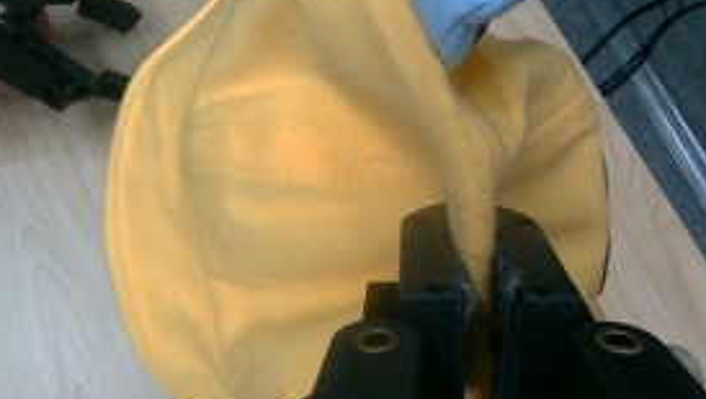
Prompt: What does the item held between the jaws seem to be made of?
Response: It seems to be made of soft fabric with stitched seams.

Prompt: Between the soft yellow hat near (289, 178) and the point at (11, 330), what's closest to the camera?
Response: The soft yellow hat near (289, 178).

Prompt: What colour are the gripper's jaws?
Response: Black

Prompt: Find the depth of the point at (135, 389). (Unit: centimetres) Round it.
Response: Roughly 37 cm.

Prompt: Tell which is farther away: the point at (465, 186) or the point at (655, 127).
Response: The point at (655, 127).

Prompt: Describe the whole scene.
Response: A gripper is pinching a yellow, hat-like item over a pale, wood-grained surface. Something light blue shows at the top, and part of another dark device is in the upper left corner. Dark cables and a grey floor can be seen at the upper right.

